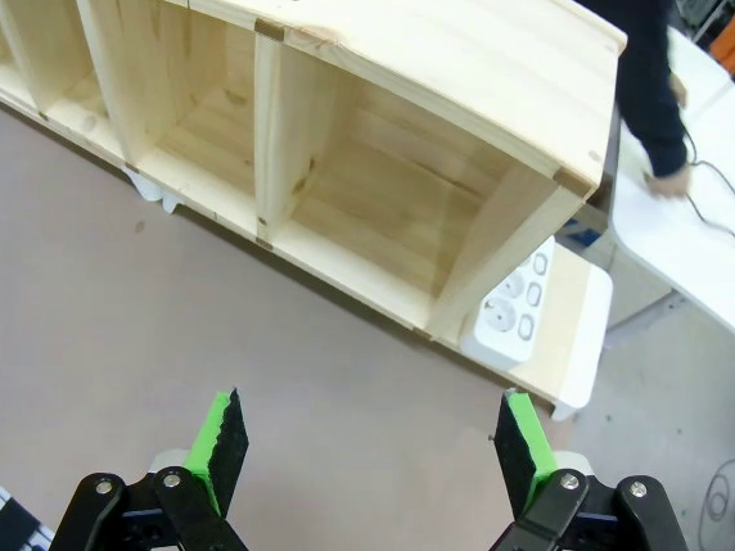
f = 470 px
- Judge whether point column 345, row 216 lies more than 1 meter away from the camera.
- Nope.
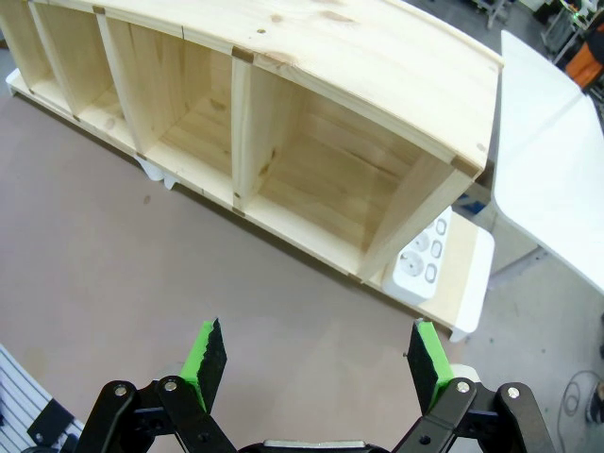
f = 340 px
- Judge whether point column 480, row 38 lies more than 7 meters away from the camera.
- Nope.
